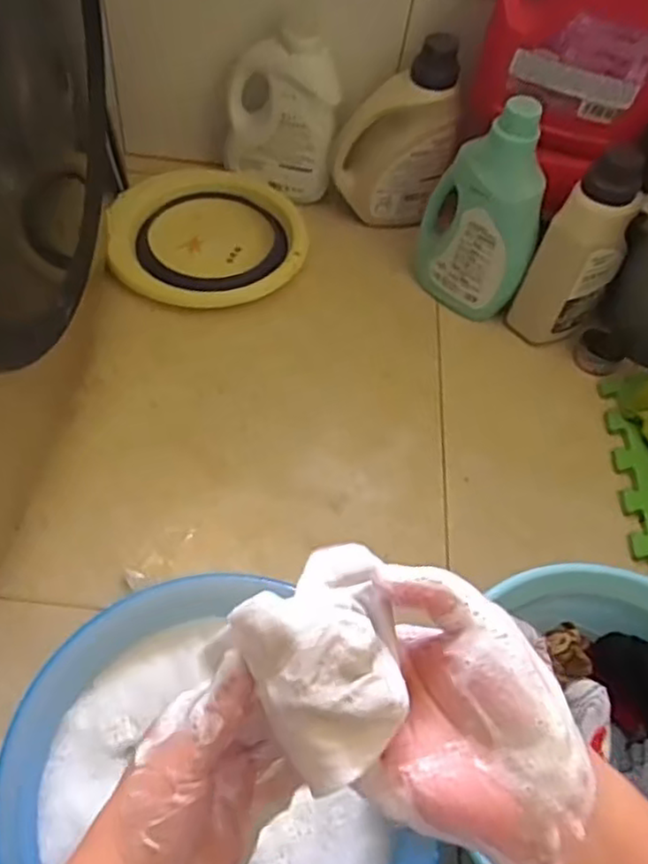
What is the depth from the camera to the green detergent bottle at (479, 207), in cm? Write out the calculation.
Opposite edges: (531, 96), (453, 311)
Actual size across the line of sight ~ 32.2 cm
Size in the image = sqrt((531 - 453)**2 + (311 - 96)**2) = 229 px
Focal length ~ 680 px
Depth = focal length * actual size / size in the image = 680 * 32.2 / 229 = 95.6 cm
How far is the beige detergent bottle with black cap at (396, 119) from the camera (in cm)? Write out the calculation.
Opposite edges: (454, 35), (359, 220)
Actual size across the line of sight ~ 32.1 cm
Size in the image = sqrt((454 - 359)**2 + (220 - 35)**2) = 208 px
Depth = focal length * actual size / size in the image = 680 * 32.1 / 208 = 104.9 cm
